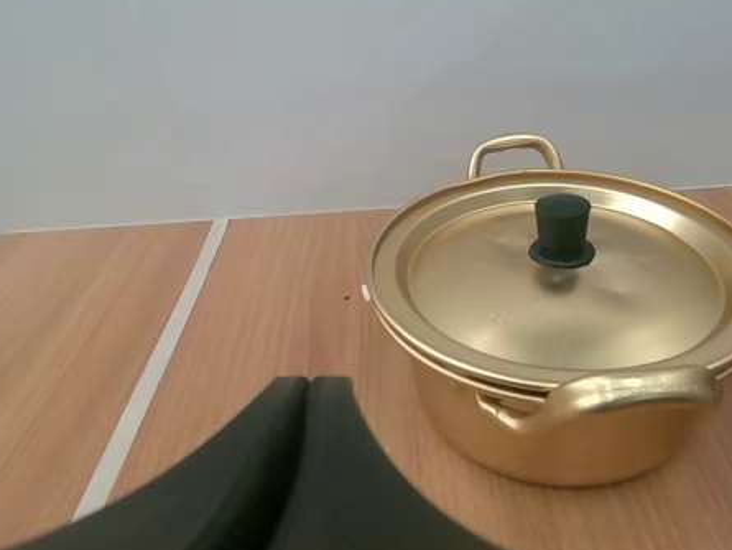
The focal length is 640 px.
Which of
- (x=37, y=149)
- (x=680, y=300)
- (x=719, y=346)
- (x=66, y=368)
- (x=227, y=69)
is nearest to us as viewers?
(x=719, y=346)

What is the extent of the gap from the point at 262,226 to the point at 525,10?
24.3 cm

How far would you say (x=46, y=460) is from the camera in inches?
12.20

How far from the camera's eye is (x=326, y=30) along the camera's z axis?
16.70 inches

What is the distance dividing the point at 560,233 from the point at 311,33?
247 mm

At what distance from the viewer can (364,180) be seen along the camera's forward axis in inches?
19.10

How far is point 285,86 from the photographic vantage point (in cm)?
44.7

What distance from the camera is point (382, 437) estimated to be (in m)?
0.301

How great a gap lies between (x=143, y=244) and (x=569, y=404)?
0.375 metres

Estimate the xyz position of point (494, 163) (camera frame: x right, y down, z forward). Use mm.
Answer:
(95, -83, 472)

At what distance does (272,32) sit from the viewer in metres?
0.426

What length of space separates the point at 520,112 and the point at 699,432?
0.252m

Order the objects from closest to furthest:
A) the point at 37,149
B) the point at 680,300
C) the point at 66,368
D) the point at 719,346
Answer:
the point at 719,346 < the point at 680,300 < the point at 66,368 < the point at 37,149

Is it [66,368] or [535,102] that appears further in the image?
[535,102]

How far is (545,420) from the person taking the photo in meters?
0.210

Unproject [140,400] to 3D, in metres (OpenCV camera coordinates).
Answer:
(-0.117, 0.065, 0.339)

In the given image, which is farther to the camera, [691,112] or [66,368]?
[691,112]

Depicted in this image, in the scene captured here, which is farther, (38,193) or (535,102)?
(38,193)

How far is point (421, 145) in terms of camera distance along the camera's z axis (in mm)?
467

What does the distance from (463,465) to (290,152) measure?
0.910 ft

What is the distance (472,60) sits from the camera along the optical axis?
0.431 m

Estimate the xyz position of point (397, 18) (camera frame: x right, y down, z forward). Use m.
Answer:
(0.021, -0.171, 0.418)

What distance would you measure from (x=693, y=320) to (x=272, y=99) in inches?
12.54
